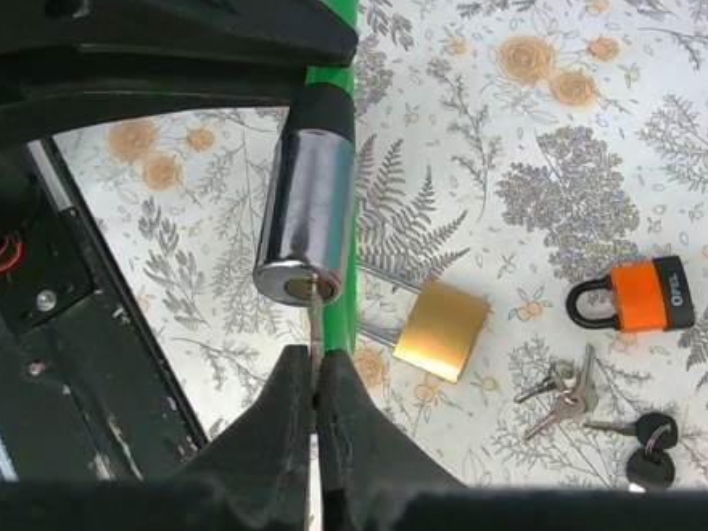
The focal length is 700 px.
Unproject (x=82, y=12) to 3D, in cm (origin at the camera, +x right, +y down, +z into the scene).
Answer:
(-5.7, -5.3, 14.5)

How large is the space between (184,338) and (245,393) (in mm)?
60

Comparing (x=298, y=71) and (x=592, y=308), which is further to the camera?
(x=592, y=308)

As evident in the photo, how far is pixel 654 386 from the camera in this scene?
1.457 ft

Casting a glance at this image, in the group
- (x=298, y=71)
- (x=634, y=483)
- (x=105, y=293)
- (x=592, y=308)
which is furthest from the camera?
(x=105, y=293)

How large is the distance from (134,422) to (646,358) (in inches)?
13.41

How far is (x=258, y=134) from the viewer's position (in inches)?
20.60

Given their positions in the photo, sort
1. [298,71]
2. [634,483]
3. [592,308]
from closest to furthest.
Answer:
[298,71], [634,483], [592,308]

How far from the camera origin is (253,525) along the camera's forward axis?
4.2 cm

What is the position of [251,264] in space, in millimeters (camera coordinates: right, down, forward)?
(-73, 0, 494)

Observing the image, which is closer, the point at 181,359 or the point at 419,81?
the point at 181,359

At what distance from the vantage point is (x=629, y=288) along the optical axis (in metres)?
0.444

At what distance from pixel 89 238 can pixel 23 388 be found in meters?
0.118

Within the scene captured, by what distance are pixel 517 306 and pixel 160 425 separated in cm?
25.4

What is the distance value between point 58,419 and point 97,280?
102 mm

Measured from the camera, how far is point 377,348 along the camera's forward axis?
0.467m

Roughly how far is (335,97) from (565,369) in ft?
1.059

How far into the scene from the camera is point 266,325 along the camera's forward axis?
0.481 metres

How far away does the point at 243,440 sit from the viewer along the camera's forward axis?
9.2 cm

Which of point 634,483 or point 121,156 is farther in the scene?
point 121,156

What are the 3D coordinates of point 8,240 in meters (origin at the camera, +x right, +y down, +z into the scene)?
(-0.259, -0.019, 0.508)

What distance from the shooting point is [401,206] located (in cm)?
49.6

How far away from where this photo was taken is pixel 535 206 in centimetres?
48.5
